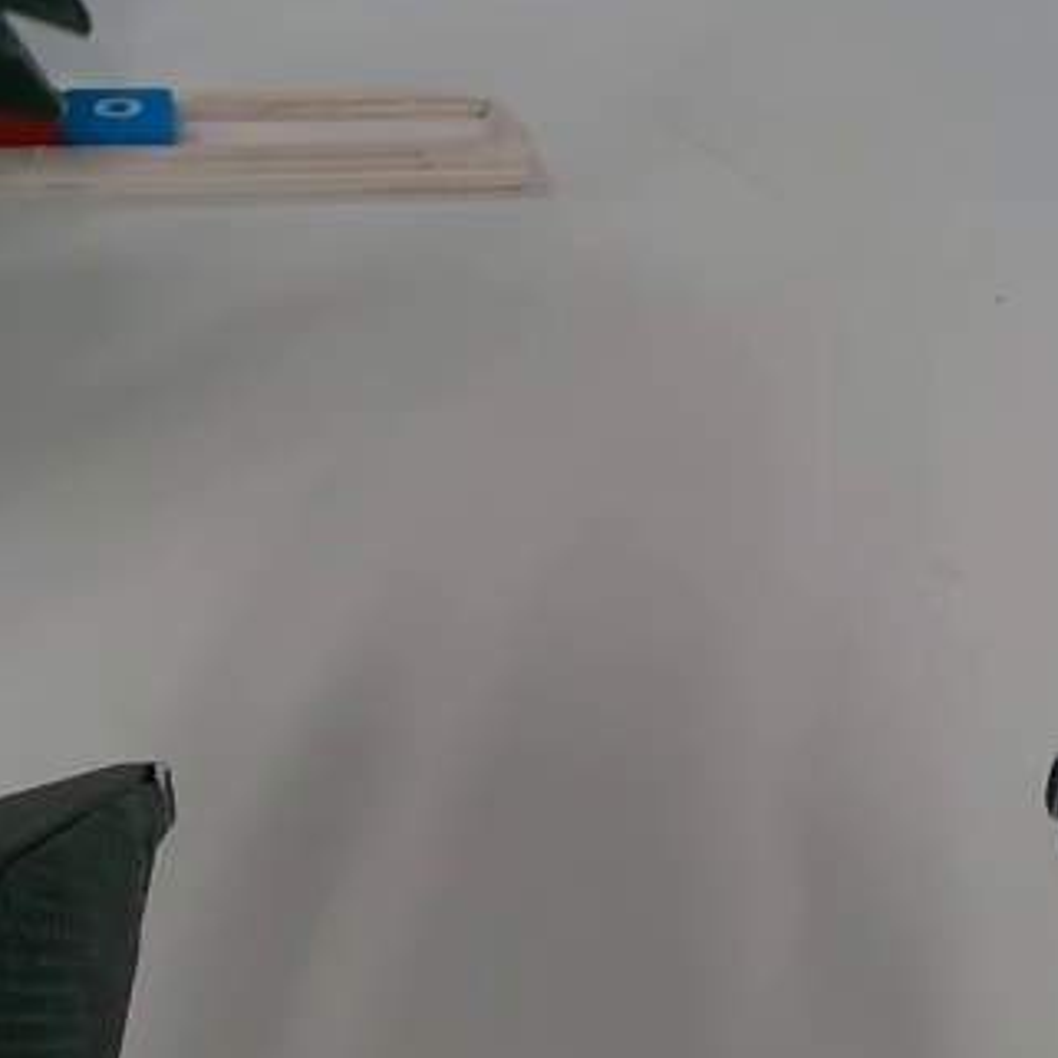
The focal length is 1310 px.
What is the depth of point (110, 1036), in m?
0.089
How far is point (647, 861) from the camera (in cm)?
20.8
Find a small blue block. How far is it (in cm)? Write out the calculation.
Position in the image: (100, 117)
Endpoints: (64, 117), (176, 117)
Size in the image = 176 − 64 = 112 px
Physical size ≈ 3.1 cm
Distance = focal length × physical size ÷ size in the image = 1310 × 3.1 ÷ 112 = 36.3 cm
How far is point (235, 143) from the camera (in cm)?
38.0
